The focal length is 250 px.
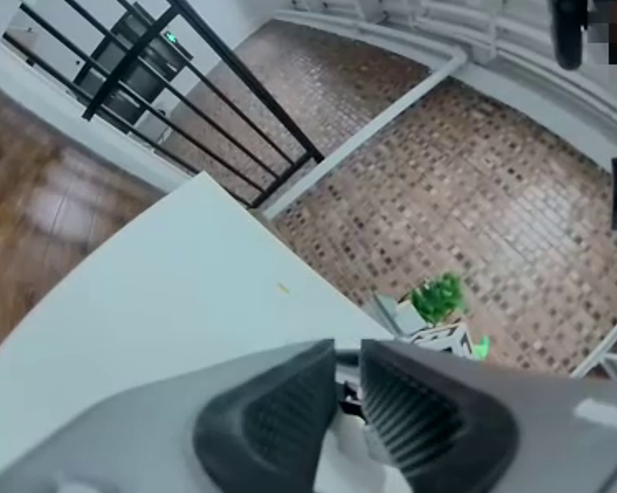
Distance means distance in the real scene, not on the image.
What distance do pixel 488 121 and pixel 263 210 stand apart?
6.263 ft

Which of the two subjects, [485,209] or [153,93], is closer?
[485,209]

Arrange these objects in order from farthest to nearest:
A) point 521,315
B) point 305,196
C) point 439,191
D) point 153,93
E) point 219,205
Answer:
point 153,93
point 305,196
point 439,191
point 521,315
point 219,205

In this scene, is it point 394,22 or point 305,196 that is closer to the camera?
point 305,196

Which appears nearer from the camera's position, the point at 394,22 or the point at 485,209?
the point at 485,209

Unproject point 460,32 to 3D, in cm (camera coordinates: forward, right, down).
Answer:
(132.1, 117.8, -168.8)

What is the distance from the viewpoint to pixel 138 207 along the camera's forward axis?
4.737 ft

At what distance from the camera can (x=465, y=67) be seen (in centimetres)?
158.3

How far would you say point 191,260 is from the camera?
10.90 inches

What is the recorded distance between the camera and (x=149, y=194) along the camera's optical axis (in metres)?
1.628

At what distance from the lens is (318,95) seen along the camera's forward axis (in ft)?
8.055

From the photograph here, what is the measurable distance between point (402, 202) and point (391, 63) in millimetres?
1646

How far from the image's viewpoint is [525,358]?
0.981 metres

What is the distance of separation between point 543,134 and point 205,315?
208.0cm

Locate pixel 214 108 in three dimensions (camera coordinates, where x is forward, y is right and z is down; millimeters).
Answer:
(3867, -1704, -2369)

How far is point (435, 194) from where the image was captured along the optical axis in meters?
1.490

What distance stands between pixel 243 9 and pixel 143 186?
5.266 m

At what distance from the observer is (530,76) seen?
1266 millimetres

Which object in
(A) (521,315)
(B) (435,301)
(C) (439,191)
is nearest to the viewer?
(B) (435,301)

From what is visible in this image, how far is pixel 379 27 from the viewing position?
6.927 feet

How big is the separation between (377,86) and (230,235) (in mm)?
2370

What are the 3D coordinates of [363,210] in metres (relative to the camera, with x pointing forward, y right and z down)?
(1.744, 0.392, -0.254)

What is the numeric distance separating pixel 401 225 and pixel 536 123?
4.151ft
